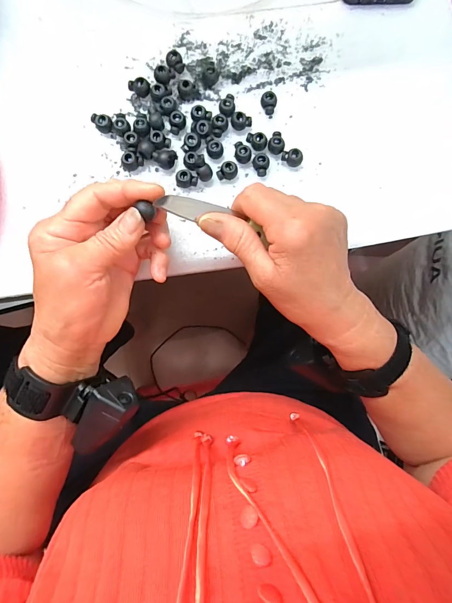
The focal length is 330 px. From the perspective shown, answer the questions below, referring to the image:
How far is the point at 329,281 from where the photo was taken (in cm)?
22.8

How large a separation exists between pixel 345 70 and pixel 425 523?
39.3 cm

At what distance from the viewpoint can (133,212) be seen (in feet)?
0.769

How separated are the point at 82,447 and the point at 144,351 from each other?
2.434 ft

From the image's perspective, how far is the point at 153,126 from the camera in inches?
12.03

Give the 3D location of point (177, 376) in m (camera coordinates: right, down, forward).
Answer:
(-0.154, 0.239, 1.035)

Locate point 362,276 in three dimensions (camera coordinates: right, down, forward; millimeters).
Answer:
(325, -59, 769)

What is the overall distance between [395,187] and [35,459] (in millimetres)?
393

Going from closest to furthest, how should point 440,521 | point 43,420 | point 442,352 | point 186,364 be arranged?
point 440,521 < point 43,420 < point 442,352 < point 186,364

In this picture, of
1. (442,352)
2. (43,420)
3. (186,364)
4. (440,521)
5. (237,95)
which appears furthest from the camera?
(186,364)

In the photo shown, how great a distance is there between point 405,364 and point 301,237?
0.145 m

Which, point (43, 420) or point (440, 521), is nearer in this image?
point (440, 521)

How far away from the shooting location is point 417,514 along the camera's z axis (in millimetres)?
207

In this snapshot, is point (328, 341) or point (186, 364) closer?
point (328, 341)

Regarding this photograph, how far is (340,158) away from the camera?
0.311 metres

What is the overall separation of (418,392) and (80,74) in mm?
424

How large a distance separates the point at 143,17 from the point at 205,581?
0.466 m

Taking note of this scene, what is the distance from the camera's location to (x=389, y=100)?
32.1cm

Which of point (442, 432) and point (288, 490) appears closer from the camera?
point (288, 490)

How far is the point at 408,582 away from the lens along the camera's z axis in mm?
167

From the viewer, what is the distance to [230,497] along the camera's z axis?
8.66 inches

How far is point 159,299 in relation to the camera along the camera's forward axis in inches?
38.46

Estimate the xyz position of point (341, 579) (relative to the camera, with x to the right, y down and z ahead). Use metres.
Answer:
(0.064, 0.154, 0.172)
